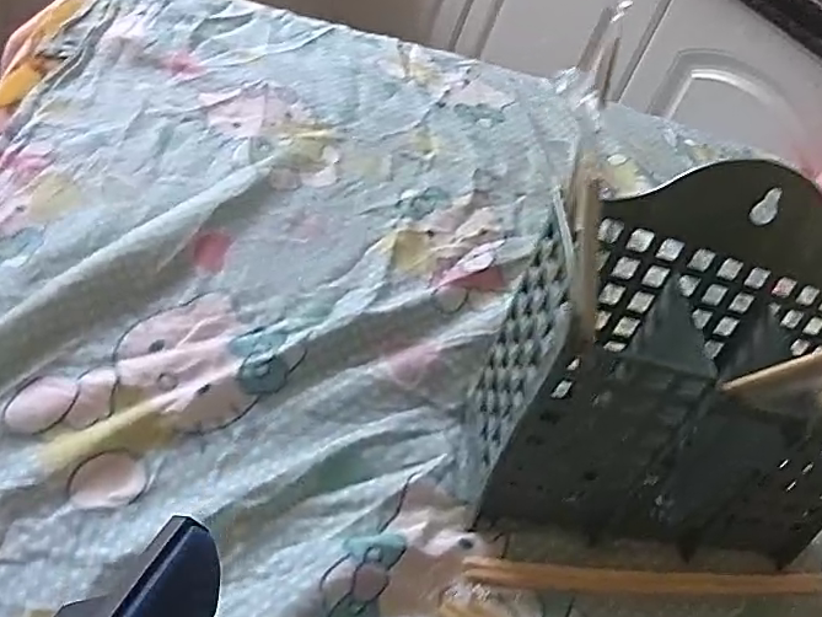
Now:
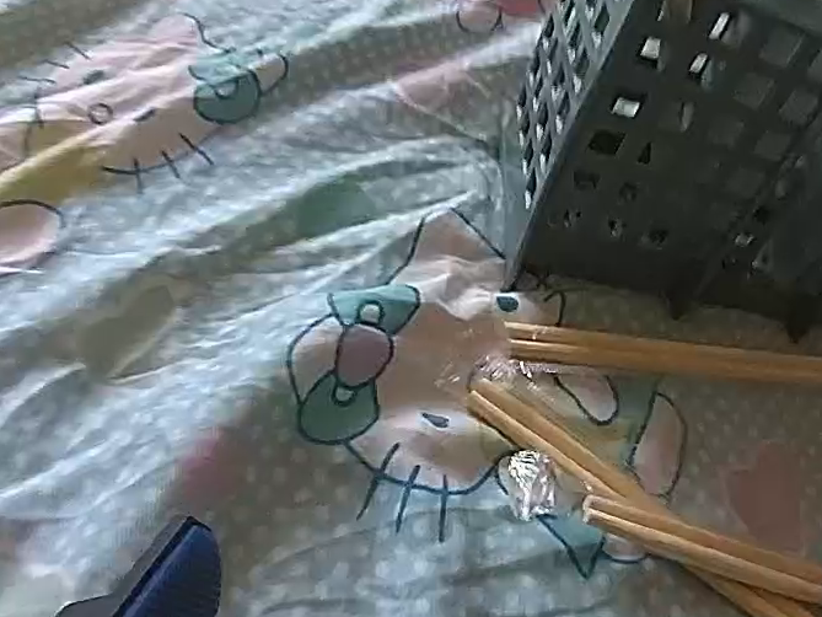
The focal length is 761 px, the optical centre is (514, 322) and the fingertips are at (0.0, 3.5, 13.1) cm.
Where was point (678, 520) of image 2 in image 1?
out of view
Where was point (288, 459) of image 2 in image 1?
out of view
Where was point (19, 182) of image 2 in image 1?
[111, 435]
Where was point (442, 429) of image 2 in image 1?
out of view
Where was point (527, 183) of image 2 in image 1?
[483, 455]
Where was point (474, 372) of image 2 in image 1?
[442, 593]
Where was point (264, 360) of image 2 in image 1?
[305, 587]
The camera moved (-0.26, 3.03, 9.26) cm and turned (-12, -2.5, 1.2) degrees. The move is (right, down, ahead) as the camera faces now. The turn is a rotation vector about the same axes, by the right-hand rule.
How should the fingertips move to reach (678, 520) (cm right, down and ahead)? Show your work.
Same point in image 1: out of view, so can't triangulate
Estimated depth ~ 19.0 cm
Right of the camera ~ 4.3 cm
Down from the camera ~ 5.1 cm
From the fingertips = (right, down, depth) - fingertips = (4.3, 5.1, 19.0) - (0.0, 3.5, 13.1) = (4.3, 1.6, 5.9) cm
Is that point where the fingertips would close? no
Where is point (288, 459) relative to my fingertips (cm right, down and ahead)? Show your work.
Same point in image 1: out of view, so can't triangulate
Estimated depth ~ 16.6 cm
Right of the camera ~ -5.2 cm
Down from the camera ~ 3.1 cm
From the fingertips = (right, down, depth) - fingertips = (-5.2, 3.1, 16.6) - (0.0, 3.5, 13.1) = (-5.2, -0.4, 3.5) cm
Is that point where the fingertips would close? no
